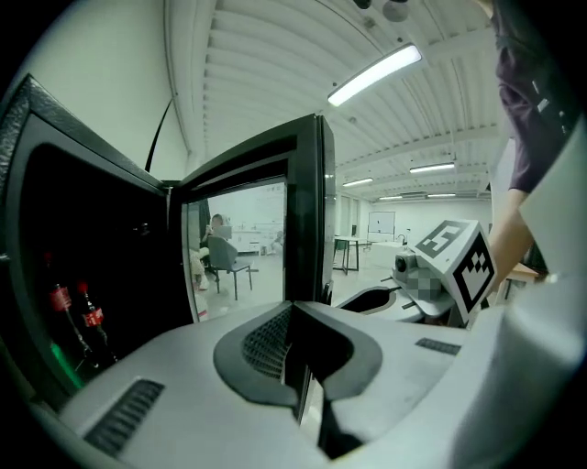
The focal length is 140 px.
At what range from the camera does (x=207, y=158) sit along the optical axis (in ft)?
11.67

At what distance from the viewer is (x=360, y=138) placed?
2.63m

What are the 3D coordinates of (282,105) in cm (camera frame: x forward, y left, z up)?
(182.8, 16.1, 215.5)

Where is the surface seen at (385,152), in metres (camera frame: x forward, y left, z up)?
(2.980, -2.490, 2.183)

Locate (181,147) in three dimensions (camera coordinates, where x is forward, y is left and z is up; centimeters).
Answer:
(192.2, 208.9, 163.5)

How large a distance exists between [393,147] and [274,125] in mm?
2978

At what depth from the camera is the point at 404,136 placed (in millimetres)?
2213

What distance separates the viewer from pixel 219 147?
10.099 feet

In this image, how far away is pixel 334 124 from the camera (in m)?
2.26

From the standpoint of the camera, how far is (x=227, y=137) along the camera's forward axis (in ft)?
8.79

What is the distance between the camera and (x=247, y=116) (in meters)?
2.06

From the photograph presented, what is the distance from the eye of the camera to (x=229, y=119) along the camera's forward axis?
2.08 meters

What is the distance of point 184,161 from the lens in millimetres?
2364
